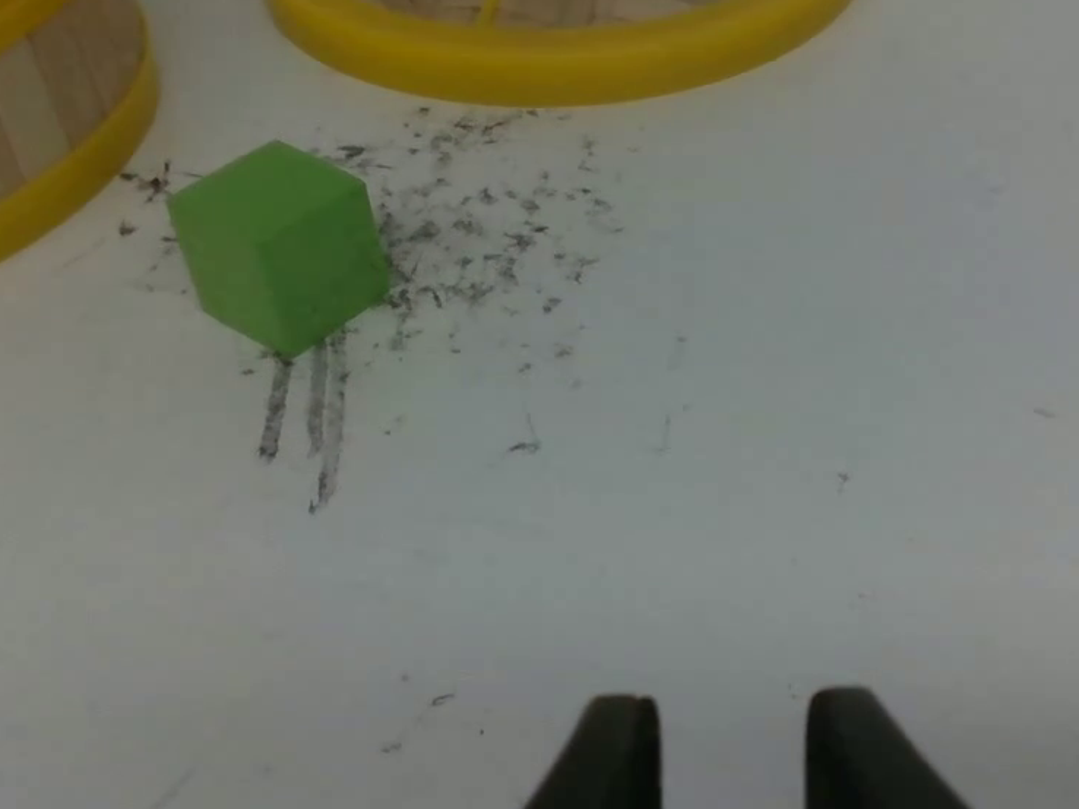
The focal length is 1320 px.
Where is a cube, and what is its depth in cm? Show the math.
Position in the image: (274, 221)
Edges: (238, 160), (330, 335)
Apparent size = sqrt((330 - 238)^2 + (335 - 160)^2) = 198 px
Actual size: about 4.7 cm
Distance = focal length * actual size / apparent size = 1320 * 4.7 / 198 = 31.3 cm
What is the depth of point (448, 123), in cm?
40.1
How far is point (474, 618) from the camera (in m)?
0.264
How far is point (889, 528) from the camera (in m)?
0.279
